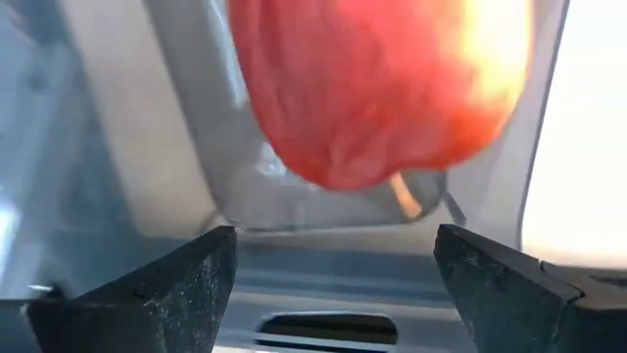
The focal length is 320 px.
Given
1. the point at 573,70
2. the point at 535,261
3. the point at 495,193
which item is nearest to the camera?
the point at 535,261

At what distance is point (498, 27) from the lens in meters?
0.074

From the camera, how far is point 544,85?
0.394ft

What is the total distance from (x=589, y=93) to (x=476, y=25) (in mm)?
84

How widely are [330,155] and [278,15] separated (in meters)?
0.037

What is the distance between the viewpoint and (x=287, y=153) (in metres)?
0.093

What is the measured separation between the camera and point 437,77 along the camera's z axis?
7.8cm

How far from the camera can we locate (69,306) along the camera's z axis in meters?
0.040

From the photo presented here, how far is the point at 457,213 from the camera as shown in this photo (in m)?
0.150

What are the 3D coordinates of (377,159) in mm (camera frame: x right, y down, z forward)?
(18, -5, 87)

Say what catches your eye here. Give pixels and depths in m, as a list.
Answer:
- red-yellow apple (377, 83): 0.078 m

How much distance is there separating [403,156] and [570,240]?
128 mm

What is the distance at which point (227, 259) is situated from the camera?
0.311ft

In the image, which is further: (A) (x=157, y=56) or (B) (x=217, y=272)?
(A) (x=157, y=56)

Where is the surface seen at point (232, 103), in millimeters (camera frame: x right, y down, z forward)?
(-33, -31, 133)

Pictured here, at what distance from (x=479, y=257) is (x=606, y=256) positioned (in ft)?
0.417

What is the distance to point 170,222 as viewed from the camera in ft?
0.559

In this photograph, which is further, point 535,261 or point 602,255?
point 602,255
